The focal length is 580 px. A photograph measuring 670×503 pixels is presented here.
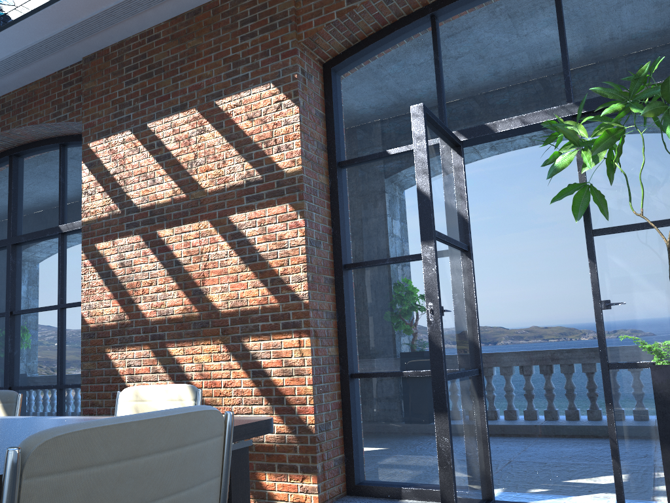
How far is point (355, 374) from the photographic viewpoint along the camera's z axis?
4.35 metres

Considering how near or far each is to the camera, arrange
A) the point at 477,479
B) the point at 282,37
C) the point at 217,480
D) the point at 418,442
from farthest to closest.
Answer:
the point at 282,37 > the point at 418,442 > the point at 477,479 > the point at 217,480

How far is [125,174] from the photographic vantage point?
515cm

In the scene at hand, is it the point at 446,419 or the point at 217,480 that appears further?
the point at 446,419

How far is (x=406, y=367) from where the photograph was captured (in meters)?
4.20

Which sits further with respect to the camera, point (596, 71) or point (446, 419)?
point (596, 71)

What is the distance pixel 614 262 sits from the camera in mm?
3596

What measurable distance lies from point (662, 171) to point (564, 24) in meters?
1.19

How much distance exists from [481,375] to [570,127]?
1665 mm

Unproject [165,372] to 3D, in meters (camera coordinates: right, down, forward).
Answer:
(-1.37, 0.79, 4.69)

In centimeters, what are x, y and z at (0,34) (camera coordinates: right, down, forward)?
(-297, -213, 515)

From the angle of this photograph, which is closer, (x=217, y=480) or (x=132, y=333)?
(x=217, y=480)

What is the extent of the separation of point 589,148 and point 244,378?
2.78 meters

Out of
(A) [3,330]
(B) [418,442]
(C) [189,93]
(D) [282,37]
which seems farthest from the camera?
(A) [3,330]

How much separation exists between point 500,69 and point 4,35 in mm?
4310

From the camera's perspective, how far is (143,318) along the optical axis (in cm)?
487

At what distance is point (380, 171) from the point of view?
4.45 m

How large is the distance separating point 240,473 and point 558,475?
3363 millimetres

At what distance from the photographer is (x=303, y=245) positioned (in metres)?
4.16

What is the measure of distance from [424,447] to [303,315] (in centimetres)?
125

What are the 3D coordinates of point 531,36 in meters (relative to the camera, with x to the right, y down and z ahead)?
(1.35, -1.63, 3.98)

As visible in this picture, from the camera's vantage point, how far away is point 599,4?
3784mm

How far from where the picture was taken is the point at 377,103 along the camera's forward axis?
4.52 metres
